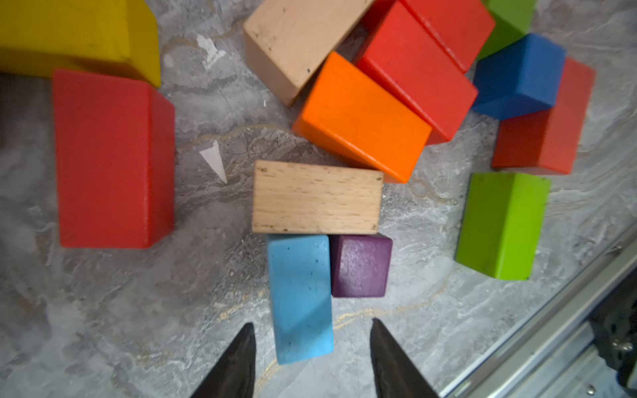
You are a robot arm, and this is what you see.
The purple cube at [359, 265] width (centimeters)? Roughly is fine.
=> About 3 centimetres.
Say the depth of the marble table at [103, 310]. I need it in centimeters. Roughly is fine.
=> About 11 centimetres.
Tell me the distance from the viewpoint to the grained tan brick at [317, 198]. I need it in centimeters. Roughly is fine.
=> About 10 centimetres.
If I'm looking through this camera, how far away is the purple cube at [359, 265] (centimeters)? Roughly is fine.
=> About 11 centimetres.
